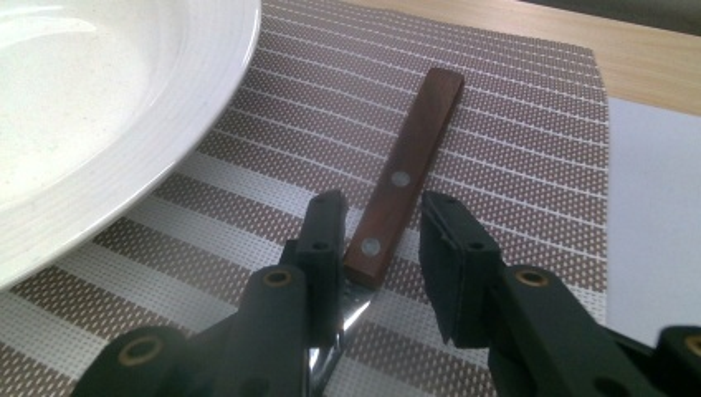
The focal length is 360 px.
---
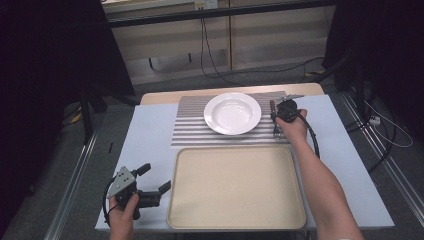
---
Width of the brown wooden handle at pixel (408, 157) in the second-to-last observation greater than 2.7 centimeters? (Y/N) N
